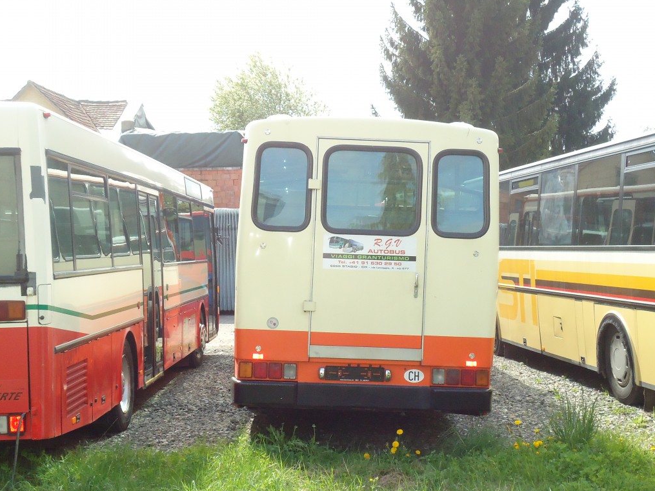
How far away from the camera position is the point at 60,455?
23.4ft

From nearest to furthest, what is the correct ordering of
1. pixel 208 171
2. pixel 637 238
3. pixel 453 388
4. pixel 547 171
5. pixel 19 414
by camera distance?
pixel 19 414
pixel 453 388
pixel 637 238
pixel 547 171
pixel 208 171

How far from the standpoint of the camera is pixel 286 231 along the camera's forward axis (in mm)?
7178

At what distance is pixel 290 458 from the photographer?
656 cm

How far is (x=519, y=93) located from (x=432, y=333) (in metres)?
23.0

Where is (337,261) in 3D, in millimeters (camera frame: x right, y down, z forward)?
(87, 145, 7156)

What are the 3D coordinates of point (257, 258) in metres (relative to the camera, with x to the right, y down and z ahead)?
(-0.63, 0.12, 7.17)

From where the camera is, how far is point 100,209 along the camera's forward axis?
752cm

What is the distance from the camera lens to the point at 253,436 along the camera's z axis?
7.79m

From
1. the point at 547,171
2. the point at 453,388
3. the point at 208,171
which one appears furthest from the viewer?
the point at 208,171

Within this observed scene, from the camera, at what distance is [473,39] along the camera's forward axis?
92.1 ft

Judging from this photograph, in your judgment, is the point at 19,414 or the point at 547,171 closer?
the point at 19,414

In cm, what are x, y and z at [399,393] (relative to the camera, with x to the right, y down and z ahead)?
(63, 130, 701)

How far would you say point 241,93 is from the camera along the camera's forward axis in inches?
2640

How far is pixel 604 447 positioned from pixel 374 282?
2.36 meters

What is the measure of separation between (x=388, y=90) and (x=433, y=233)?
23.3m

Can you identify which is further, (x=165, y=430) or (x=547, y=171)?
(x=547, y=171)

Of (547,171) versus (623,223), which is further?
(547,171)

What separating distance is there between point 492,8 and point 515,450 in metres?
24.1

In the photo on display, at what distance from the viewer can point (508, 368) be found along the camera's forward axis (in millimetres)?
12414

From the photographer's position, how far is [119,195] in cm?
833

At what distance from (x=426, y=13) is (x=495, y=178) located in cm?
2297

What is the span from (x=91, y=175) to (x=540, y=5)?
3027 cm
